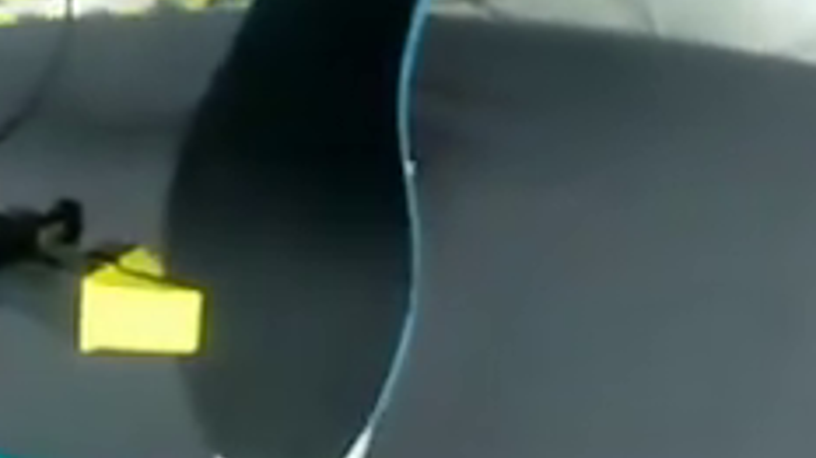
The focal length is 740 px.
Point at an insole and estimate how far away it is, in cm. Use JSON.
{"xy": [288, 190], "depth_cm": 24.2}
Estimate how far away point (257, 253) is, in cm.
24.6
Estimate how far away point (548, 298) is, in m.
0.470
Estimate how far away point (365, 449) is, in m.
0.518
